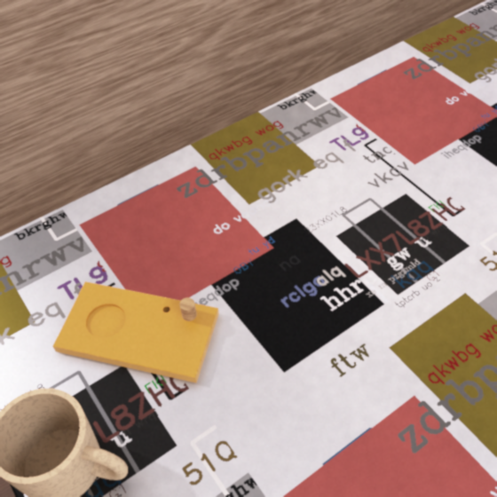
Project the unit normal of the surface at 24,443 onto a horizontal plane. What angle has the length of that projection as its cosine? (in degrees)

3 degrees.

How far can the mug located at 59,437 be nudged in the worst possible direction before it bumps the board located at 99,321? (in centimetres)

6.0 centimeters.

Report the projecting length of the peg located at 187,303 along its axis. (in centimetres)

1.9 centimeters.

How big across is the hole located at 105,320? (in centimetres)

3.7 centimeters.

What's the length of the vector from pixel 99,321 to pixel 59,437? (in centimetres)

11.0 centimeters.

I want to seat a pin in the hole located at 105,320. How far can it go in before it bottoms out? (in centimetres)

0.3 centimeters.

